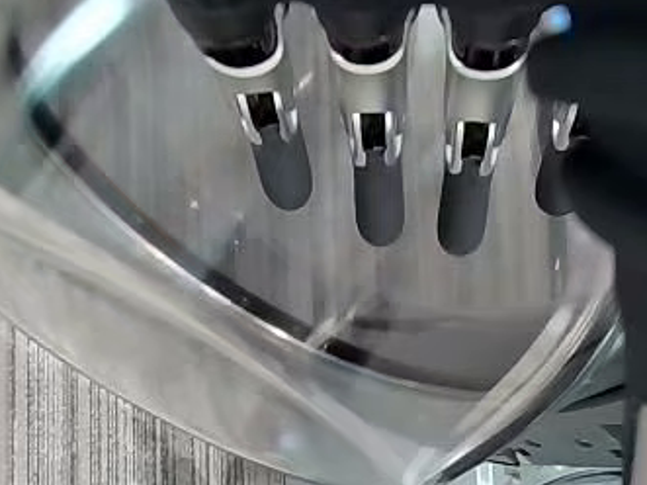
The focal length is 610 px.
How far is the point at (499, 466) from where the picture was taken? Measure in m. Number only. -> 0.414
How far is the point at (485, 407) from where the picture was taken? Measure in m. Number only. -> 0.240
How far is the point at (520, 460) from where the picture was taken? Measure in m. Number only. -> 0.378
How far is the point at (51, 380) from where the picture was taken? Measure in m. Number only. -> 0.588
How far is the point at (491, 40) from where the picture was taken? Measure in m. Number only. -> 0.119
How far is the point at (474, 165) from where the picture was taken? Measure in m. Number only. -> 0.165
